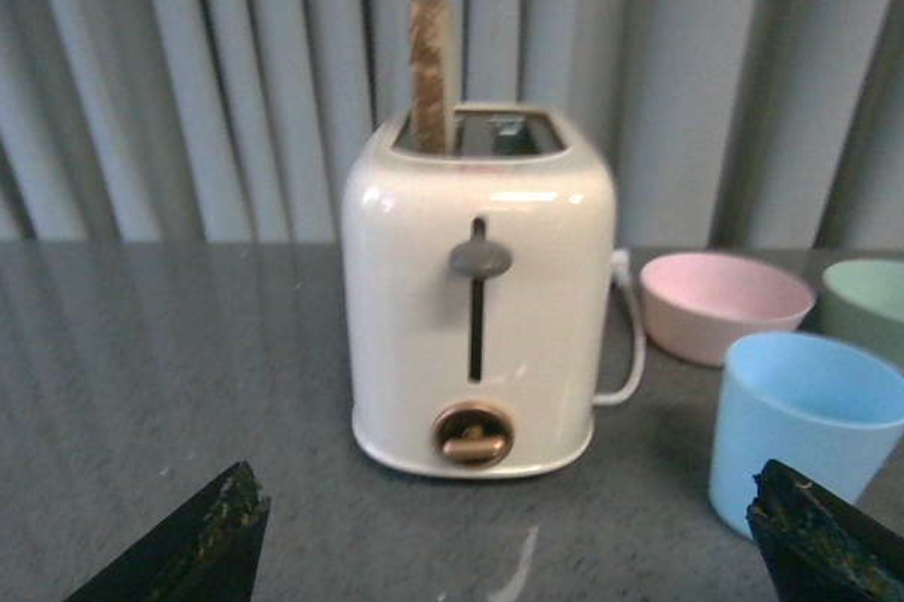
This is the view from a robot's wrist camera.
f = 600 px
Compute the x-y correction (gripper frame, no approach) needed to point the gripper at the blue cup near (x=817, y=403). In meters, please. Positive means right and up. [0.181, -0.106]
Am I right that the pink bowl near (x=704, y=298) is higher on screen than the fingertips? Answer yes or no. Yes.
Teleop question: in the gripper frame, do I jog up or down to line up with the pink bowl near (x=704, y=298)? down
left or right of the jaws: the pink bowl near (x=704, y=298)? right
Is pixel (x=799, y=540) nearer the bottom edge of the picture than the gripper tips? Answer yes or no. Yes.
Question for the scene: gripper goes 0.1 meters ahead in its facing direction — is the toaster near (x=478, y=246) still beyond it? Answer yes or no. Yes.
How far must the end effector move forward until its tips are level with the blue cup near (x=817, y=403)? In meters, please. 0.166
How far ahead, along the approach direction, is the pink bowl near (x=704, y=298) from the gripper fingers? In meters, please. 0.363
